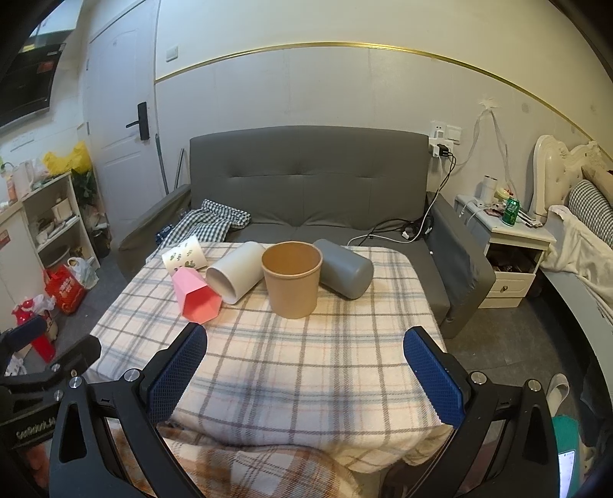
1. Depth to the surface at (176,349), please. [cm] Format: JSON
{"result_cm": 7.8}
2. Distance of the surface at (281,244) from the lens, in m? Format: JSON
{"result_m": 0.350}
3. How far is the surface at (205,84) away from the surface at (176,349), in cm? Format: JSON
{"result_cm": 132.1}
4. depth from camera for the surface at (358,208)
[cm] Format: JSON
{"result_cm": 99.3}
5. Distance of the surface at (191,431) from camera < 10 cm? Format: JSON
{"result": false}
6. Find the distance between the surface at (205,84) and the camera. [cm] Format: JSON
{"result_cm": 89.0}
